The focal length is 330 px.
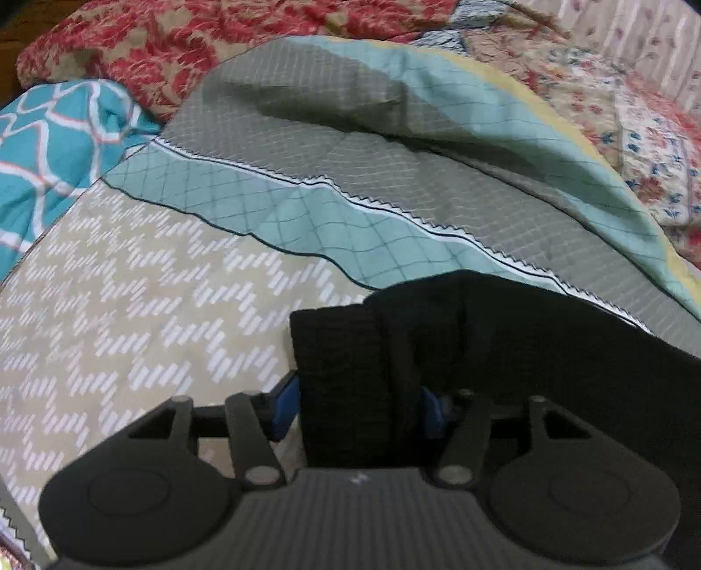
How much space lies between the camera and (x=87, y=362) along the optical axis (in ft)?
0.507

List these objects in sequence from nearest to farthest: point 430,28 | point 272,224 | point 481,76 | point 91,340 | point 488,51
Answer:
point 91,340, point 272,224, point 481,76, point 488,51, point 430,28

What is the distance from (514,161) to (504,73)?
0.124 m

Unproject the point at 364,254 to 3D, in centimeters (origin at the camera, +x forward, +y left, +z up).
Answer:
(23.2, -0.4, 3.4)

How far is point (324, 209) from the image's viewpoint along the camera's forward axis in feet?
0.848

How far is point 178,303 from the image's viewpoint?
0.624 feet

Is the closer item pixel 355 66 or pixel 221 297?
pixel 221 297

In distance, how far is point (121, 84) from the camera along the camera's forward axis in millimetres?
279

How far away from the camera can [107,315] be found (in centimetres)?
17.7

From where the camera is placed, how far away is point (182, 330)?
17.9 cm

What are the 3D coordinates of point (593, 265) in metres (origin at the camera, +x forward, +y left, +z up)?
(0.250, -0.223, 0.034)

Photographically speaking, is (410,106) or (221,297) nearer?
(221,297)

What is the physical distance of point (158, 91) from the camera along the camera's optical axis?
1.002 feet

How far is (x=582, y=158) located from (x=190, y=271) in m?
0.378

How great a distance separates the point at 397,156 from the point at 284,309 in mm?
222

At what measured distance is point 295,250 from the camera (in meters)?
0.227

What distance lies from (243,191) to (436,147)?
0.212 m

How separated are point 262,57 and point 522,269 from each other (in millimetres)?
403

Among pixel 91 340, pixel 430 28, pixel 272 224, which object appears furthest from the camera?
pixel 430 28

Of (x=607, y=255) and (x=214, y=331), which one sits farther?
(x=607, y=255)

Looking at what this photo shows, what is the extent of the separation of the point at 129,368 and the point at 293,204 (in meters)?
0.178

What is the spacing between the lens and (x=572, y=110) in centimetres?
27.1

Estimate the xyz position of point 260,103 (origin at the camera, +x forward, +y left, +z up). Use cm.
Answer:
(33.2, 11.9, 24.1)
